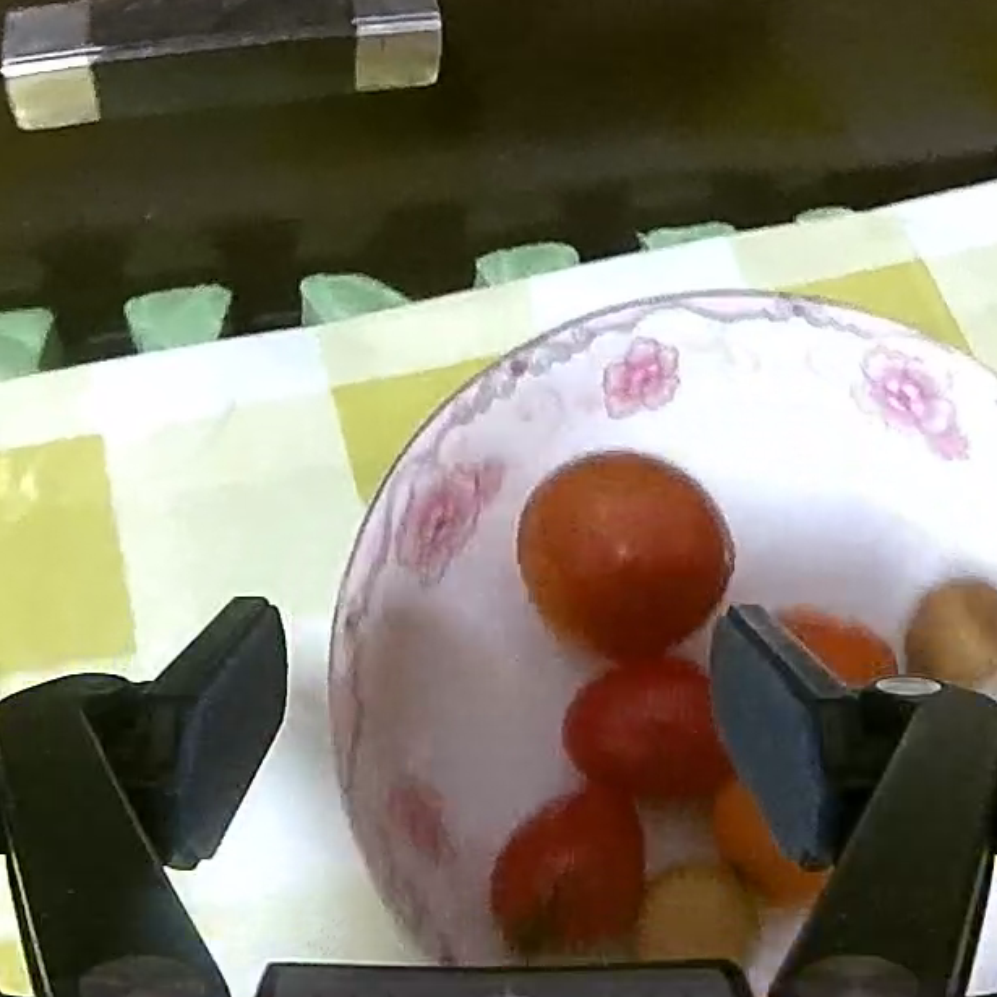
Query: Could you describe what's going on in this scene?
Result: A black two-jawed gripper is reaching over a white dish decorated with pink flowers, which holds red, orange and tan round produce. The dish rests on a yellow, white and pale green checked covering. Beyond its edge is a dark surface with a row of pale green pieces.
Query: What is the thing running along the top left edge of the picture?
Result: It is a clear, shiny strip-like object with pale patches at both ends, lying against the dark background.
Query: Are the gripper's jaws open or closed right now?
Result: They are open.
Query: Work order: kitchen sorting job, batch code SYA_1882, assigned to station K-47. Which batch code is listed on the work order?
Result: The batch code listed is SYA_1882.
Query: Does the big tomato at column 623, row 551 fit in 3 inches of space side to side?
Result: yes
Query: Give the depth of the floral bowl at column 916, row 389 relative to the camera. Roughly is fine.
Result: It's 11 inches away.
